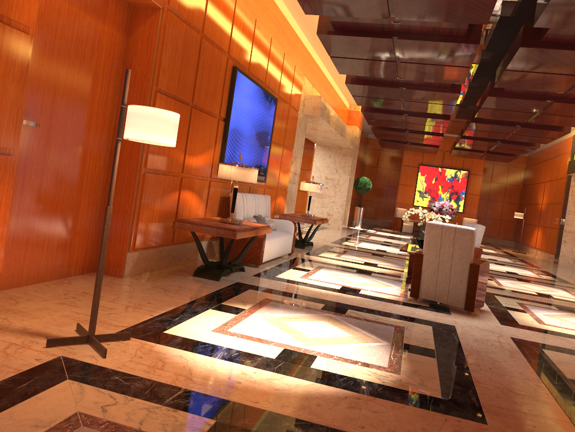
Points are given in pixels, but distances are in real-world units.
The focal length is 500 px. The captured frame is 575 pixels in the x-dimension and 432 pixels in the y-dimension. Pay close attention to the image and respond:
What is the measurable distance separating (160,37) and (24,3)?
67.9 inches

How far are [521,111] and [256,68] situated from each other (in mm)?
5642

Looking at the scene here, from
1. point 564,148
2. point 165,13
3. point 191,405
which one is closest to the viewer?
point 191,405

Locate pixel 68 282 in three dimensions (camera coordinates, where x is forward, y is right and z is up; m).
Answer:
(4.37, -1.92, -0.76)

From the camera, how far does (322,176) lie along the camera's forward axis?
16.9 meters

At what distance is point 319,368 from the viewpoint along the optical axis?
3139 millimetres

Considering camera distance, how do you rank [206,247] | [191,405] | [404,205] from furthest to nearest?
[404,205] → [206,247] → [191,405]

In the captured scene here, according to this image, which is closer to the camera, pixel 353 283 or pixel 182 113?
pixel 182 113

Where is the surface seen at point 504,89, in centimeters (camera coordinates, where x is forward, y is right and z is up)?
(877, 382, 188)

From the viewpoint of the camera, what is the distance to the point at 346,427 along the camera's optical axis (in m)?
2.40

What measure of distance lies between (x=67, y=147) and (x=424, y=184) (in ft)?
58.7

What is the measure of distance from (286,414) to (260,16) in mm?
6179

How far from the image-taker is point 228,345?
3.33 m

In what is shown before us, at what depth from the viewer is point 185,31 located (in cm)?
521

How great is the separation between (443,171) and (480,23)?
15264 mm

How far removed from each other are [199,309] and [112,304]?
684 mm

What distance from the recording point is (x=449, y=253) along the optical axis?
5.60 meters

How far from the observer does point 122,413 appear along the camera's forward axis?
87.0 inches

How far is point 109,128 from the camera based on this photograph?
4819mm

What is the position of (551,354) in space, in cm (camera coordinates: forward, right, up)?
(432, 229, -138)

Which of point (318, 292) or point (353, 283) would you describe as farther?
point (353, 283)

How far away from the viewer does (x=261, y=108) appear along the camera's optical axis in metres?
7.79

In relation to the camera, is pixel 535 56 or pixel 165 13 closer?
pixel 165 13
